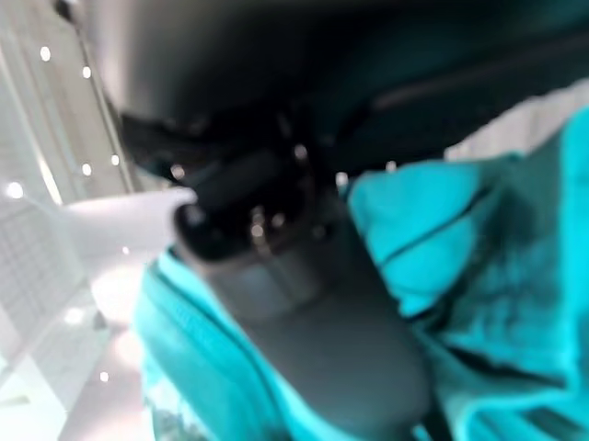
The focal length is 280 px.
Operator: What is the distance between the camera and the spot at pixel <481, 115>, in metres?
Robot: approx. 0.07 m
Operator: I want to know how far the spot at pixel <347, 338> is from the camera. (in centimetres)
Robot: approx. 7 cm
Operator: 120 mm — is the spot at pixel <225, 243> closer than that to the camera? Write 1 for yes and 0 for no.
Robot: 1
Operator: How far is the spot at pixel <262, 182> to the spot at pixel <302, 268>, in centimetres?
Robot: approx. 2 cm
